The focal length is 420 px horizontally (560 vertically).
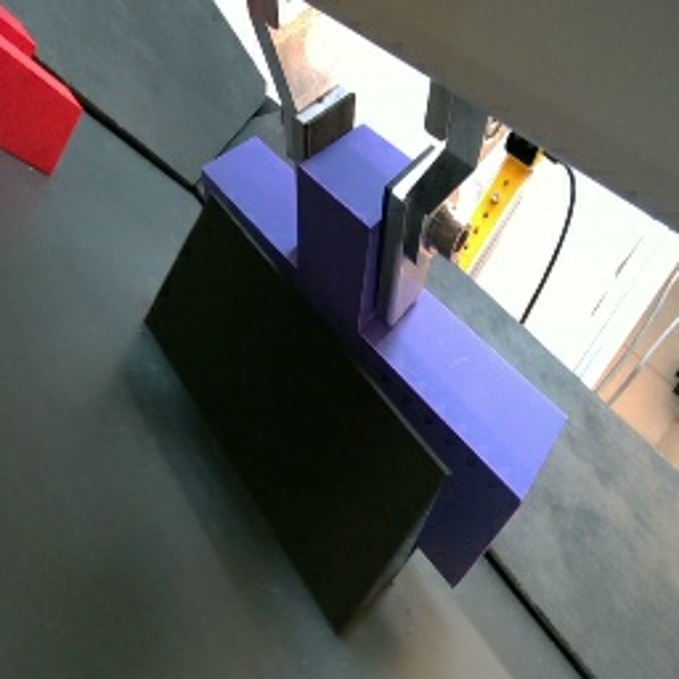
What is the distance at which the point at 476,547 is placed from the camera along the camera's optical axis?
0.137 m

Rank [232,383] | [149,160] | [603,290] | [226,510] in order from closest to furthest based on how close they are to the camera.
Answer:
[226,510] → [232,383] → [149,160] → [603,290]

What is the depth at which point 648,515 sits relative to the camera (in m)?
0.348

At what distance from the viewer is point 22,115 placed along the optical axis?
0.603 feet

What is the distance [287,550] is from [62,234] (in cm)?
13.3

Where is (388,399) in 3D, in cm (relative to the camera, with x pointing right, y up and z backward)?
(1.7, -1.3, -12.7)

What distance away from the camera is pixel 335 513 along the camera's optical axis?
12.6cm

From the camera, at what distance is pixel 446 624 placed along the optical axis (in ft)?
0.598

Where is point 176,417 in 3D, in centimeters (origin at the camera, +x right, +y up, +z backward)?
(-5.2, -1.9, -13.8)

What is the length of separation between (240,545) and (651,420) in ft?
17.736

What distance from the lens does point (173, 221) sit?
13.15 inches

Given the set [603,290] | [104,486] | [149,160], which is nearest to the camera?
[104,486]

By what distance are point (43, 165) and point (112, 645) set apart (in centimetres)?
19.2

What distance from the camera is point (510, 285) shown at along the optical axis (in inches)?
21.90

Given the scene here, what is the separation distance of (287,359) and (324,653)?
0.067 meters

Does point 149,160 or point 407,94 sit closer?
point 149,160

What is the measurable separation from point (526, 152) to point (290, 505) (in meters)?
0.519

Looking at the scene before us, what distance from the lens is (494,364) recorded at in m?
0.139

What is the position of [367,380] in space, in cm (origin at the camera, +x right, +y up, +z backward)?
(1.1, -0.9, -12.9)

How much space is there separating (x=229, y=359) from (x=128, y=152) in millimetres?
322

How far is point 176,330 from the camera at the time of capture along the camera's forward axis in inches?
6.41

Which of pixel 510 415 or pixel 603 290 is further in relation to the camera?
pixel 603 290

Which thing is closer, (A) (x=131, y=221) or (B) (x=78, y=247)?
(B) (x=78, y=247)
